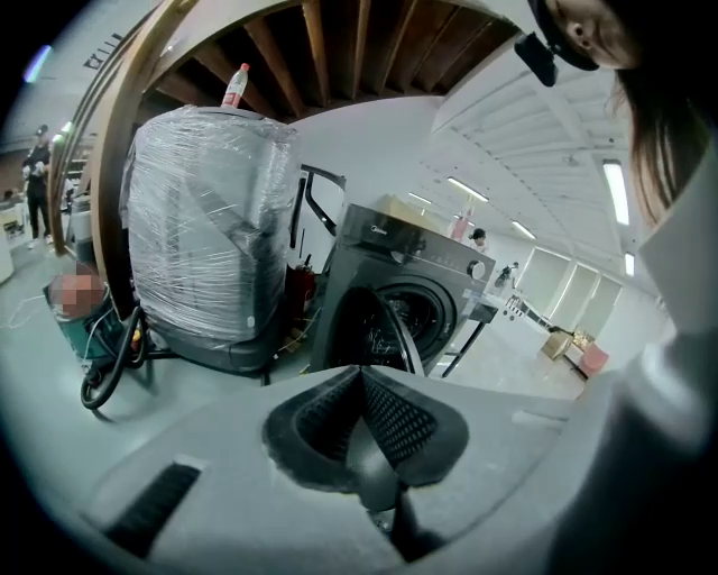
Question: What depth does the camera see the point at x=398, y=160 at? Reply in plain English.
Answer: The point at x=398, y=160 sits 157.2 cm from the camera.

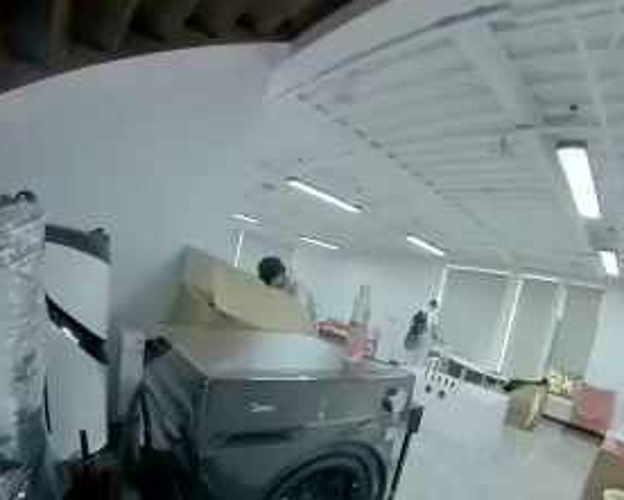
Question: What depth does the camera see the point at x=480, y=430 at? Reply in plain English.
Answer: The point at x=480, y=430 sits 312.5 cm from the camera.

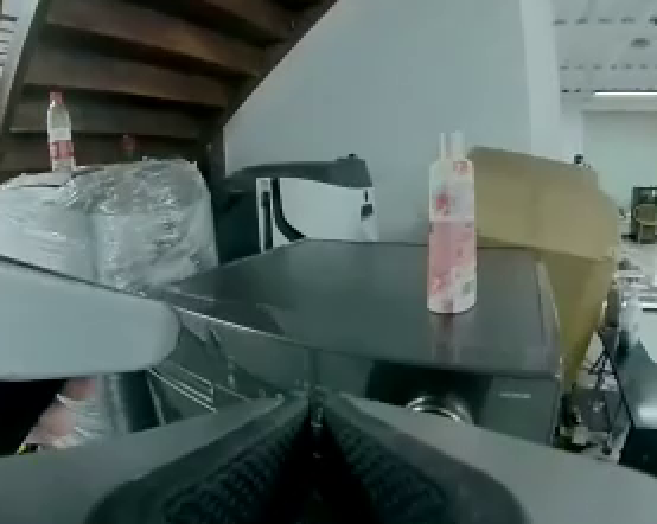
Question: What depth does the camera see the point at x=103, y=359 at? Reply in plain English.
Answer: The point at x=103, y=359 sits 10.6 cm from the camera.

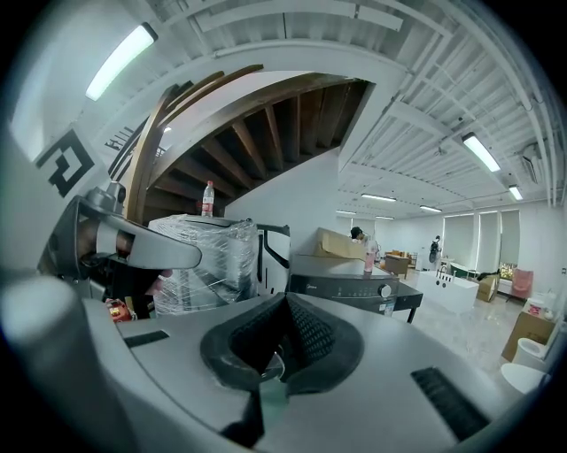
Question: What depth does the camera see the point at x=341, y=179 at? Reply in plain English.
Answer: The point at x=341, y=179 sits 343.6 cm from the camera.

